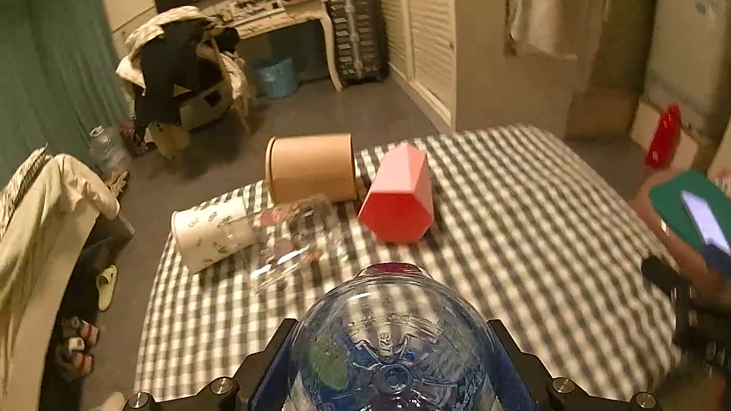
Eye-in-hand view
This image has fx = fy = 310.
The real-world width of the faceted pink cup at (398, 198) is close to 59 mm.
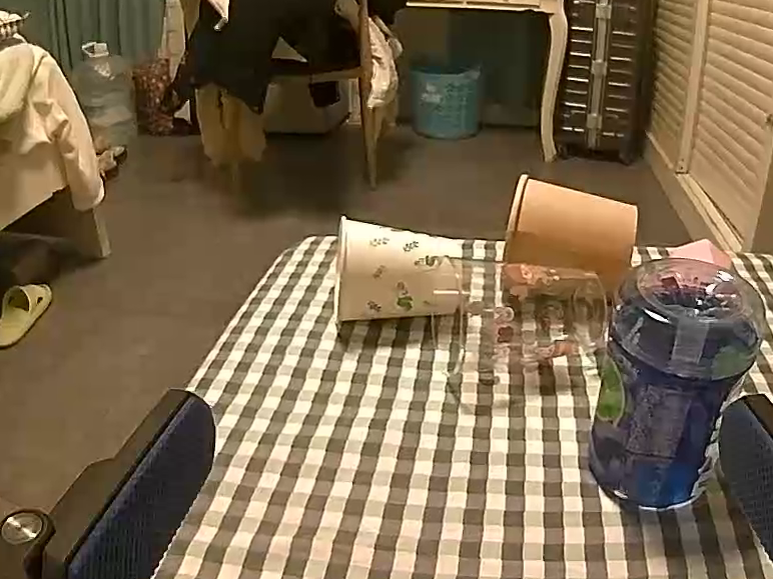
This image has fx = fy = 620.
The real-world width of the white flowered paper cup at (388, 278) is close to 56 mm.
